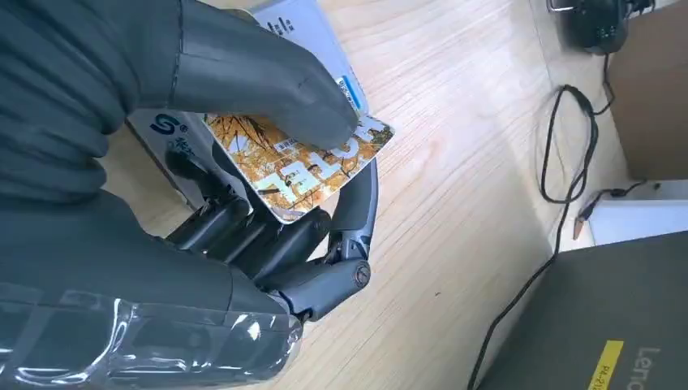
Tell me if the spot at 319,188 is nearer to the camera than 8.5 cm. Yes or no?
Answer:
no
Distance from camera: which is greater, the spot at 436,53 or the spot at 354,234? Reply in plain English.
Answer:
Probably the spot at 436,53.
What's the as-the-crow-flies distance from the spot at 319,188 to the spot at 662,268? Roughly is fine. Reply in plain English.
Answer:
About 35 cm, straight-line.
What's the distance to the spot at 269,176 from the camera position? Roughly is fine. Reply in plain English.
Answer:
12 cm.
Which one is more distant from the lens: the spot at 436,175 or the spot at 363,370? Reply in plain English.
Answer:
The more distant is the spot at 436,175.
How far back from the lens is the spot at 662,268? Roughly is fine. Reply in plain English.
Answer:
That's 31 cm.
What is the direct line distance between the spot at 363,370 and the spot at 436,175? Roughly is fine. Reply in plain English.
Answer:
Close to 17 cm.
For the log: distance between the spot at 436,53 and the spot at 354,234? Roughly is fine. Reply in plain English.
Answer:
About 24 cm, straight-line.
